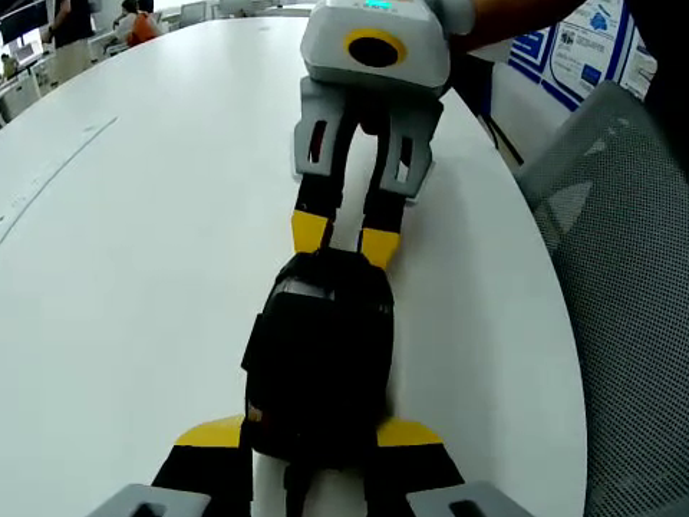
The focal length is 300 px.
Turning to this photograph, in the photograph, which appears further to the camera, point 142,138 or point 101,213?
point 142,138

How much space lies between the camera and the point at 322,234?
7.15 inches

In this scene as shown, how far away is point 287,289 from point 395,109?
13.7cm

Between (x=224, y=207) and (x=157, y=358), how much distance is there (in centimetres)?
13.3

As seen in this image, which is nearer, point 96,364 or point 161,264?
point 96,364

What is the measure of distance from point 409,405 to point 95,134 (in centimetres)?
53.2

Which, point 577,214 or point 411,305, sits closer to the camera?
point 411,305

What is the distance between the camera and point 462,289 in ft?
0.678

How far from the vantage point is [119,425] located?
0.396 ft

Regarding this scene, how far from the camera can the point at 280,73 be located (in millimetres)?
462

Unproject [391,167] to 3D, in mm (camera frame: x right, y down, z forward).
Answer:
(29, -56, 179)

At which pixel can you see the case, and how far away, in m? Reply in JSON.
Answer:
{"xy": [319, 358], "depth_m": 0.085}

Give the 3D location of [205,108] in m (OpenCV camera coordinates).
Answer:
(-0.192, -0.214, 0.358)

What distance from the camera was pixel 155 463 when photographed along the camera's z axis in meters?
0.113

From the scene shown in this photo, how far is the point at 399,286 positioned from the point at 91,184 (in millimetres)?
340

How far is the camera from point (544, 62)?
1.540 m

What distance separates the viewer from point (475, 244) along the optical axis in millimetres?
236

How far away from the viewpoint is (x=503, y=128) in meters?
2.383
